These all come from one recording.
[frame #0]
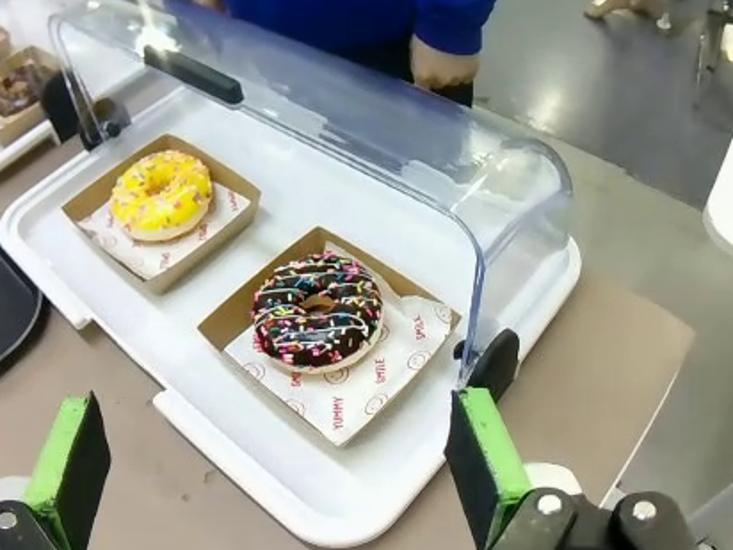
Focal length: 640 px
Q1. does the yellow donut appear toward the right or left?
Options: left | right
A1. left

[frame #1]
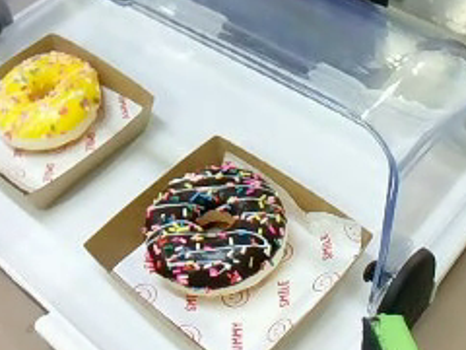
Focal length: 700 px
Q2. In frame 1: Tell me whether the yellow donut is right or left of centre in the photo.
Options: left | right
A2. left

